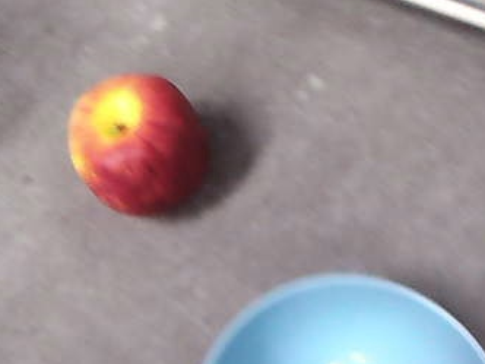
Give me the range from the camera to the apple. Around 33.1 cm.
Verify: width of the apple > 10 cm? No.
